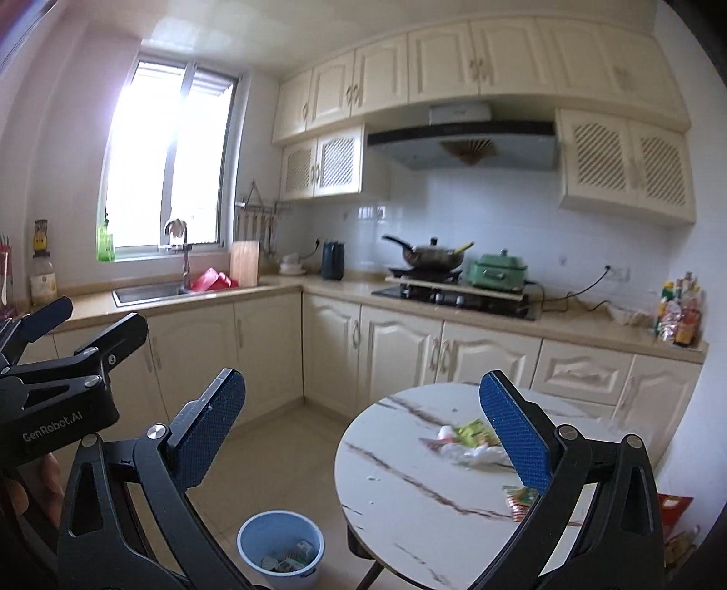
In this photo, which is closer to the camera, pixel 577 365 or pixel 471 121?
pixel 577 365

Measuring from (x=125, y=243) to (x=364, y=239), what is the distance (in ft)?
5.130

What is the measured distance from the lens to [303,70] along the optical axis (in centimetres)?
154.3

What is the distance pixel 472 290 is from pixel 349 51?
163.4cm

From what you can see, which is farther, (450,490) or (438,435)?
(438,435)

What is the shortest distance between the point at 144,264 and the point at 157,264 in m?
0.081

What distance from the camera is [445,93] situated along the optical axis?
103.4 centimetres

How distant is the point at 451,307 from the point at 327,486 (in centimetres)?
95.4

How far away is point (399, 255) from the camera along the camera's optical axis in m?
1.764

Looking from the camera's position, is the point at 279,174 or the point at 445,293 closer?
the point at 445,293

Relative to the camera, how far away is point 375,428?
477 millimetres

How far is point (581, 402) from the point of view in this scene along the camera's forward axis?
29.93 inches

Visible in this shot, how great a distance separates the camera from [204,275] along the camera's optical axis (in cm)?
133.2

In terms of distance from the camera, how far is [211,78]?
1.376 metres

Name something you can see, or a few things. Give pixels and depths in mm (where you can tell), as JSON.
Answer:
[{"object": "round white marble table", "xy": [409, 481], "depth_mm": 343}, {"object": "orange wrapper", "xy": [520, 497], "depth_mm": 273}, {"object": "light blue bin", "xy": [282, 545]}, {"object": "green-yellow wrapper", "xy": [473, 430], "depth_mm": 444}, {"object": "sink", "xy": [150, 290], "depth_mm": 1193}, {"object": "red packet", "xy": [677, 504]}]

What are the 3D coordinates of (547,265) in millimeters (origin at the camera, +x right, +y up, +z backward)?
(1000, 145, -1258)

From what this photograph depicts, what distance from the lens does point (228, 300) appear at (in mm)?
1129

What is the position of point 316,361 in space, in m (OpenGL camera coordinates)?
(-0.248, -0.388, -1.521)
